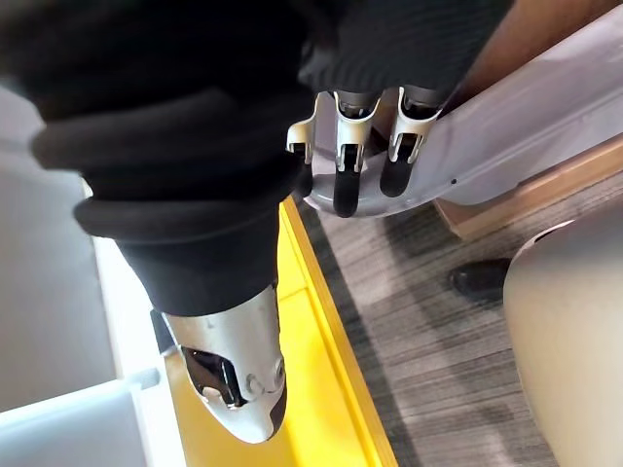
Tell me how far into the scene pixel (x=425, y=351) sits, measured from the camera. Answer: 58.1 centimetres
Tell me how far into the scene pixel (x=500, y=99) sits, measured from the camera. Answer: 13.3 centimetres
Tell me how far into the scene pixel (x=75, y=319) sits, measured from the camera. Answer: 90.2 centimetres
